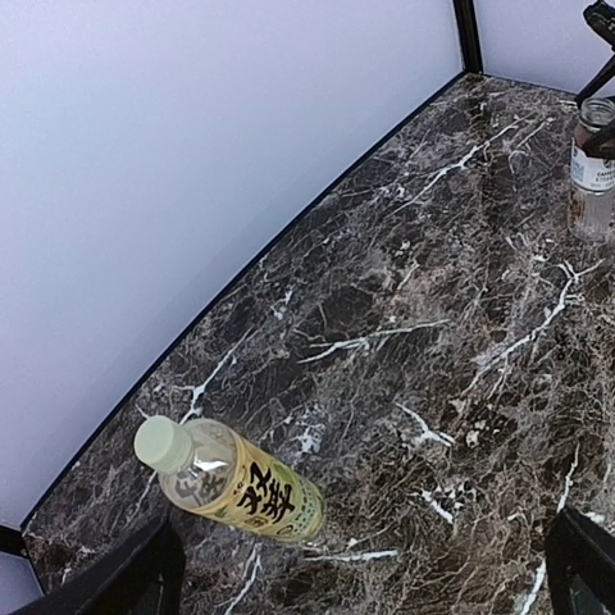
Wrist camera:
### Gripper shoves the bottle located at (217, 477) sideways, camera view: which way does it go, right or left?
Left.

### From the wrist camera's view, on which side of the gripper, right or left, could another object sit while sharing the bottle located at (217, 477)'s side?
Left.

